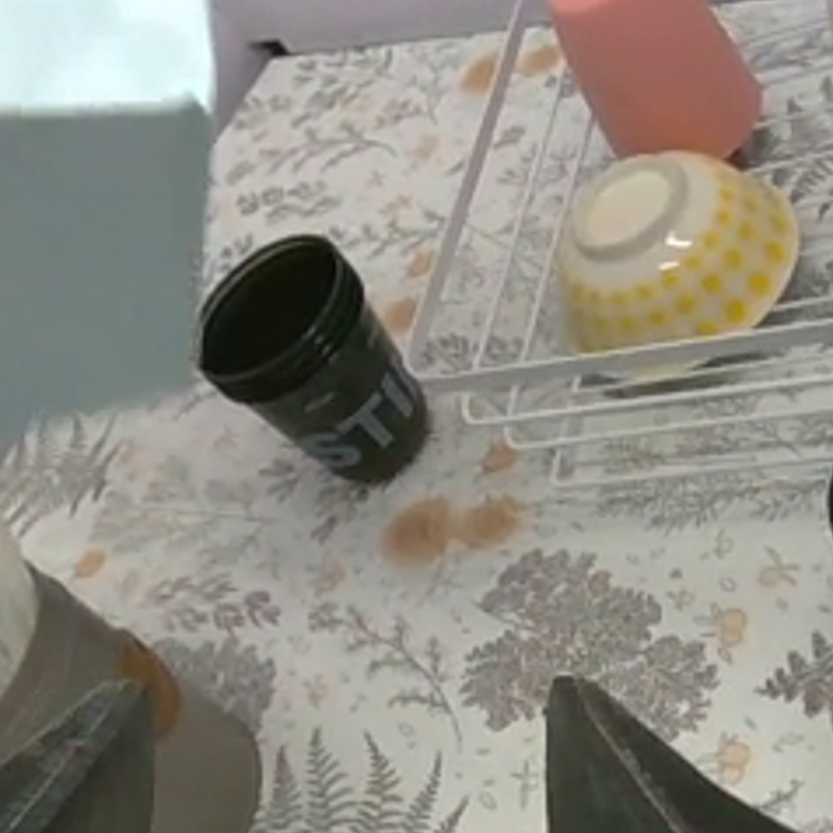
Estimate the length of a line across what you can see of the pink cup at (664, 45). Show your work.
Physical size: about 6.7 cm
Edges: (583, 86), (715, 21)
Size in pixels = sqrt((715 - 583)^2 + (86 - 21)^2) = 147 px
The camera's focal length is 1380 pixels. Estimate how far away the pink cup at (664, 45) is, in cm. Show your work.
Depth = focal length * physical size / size in pixels = 1380 * 6.7 / 147 = 62.9 cm
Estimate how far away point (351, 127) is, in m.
0.933
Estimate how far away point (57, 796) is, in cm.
10.5
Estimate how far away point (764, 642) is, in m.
0.545
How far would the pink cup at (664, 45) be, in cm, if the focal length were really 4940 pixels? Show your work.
Depth = focal length * physical size / size in pixels = 4940 * 6.7 / 147 = 225.2 cm
